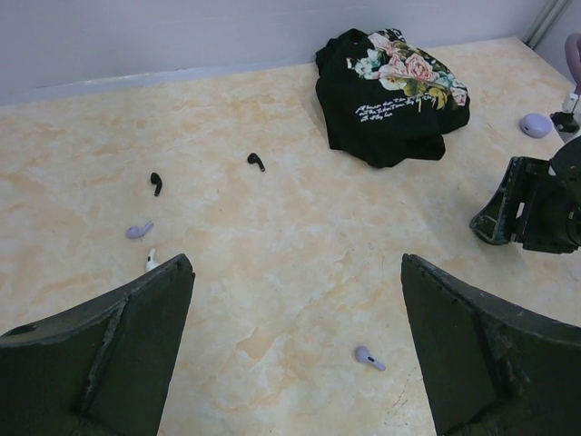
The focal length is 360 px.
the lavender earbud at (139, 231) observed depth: 43 cm
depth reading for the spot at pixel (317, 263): 43 cm
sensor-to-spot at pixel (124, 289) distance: 11 cm
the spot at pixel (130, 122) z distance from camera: 53 cm
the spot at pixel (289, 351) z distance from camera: 37 cm
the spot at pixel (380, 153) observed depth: 51 cm
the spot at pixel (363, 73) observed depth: 56 cm
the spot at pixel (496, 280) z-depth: 45 cm
